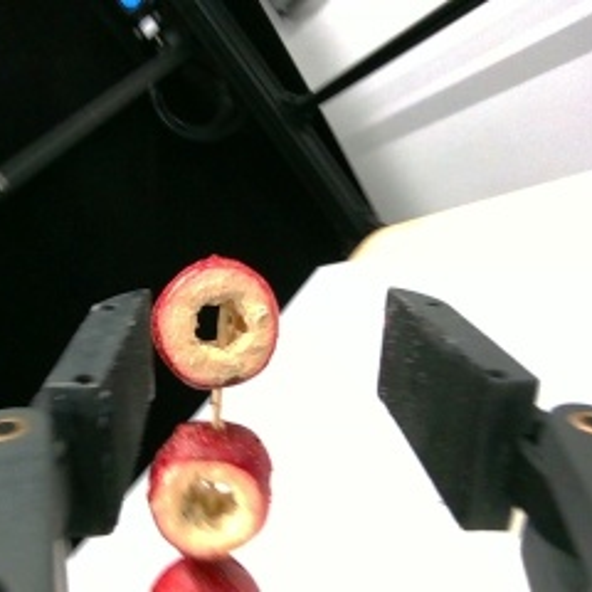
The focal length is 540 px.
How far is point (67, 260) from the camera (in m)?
1.267
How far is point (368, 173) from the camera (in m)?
1.781
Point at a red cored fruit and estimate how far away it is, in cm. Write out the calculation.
Location: (213, 464)
Endpoints: (209, 423), (209, 558)
Apparent size = 558 - 423 = 135 px
True size ≈ 3.2 cm
Distance = focal length · true size / apparent size = 540 · 3.2 / 135 = 12.8 cm
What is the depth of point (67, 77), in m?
1.281
